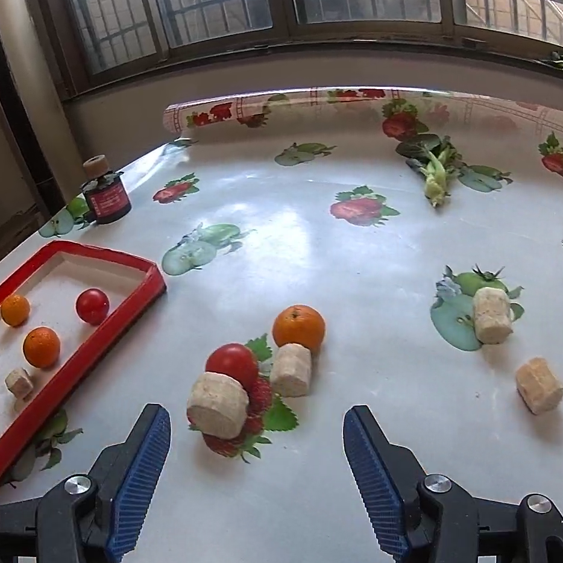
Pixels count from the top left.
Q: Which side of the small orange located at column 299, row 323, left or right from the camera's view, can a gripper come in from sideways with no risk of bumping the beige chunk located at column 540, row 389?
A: Left.
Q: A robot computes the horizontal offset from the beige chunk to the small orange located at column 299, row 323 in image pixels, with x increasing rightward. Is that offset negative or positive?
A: Negative.
